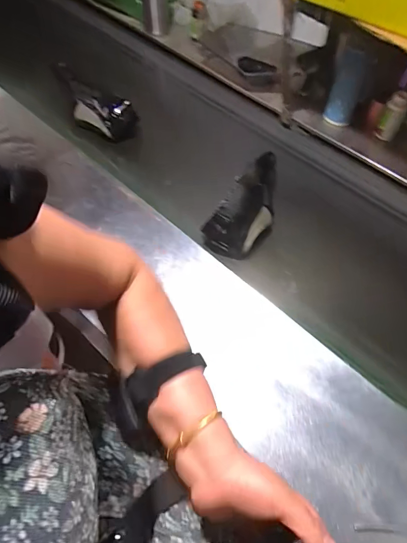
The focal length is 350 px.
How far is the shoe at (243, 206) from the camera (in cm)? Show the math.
Edges: (276, 157), (209, 249)
Real size parallel to the image plane ≈ 23.0 cm
Size in the image = sqrt((276 - 209)^2 + (249 - 157)^2) = 114 px
Depth = focal length * real size / size in the image = 350 * 23.0 / 114 = 70.6 cm
